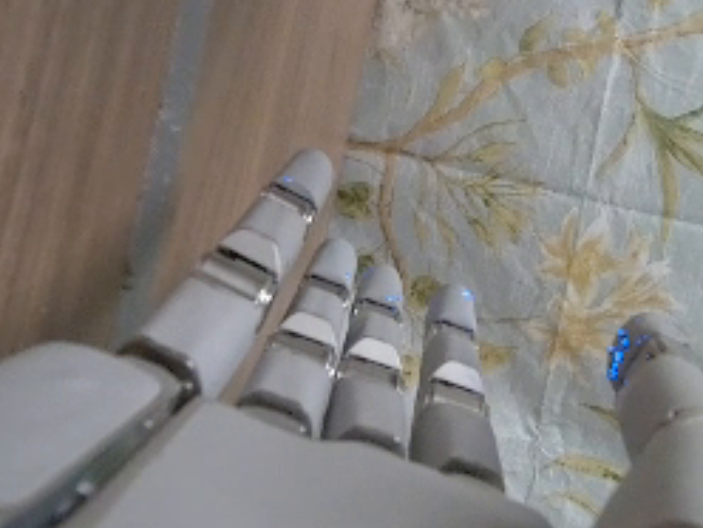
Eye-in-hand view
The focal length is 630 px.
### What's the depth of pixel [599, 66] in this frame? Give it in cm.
41.6cm

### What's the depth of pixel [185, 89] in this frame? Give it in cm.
20.4cm

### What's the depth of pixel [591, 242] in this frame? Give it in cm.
42.0cm

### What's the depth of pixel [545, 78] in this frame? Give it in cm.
42.5cm

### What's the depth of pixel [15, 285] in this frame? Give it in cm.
14.5cm

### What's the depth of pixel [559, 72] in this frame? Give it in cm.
42.2cm

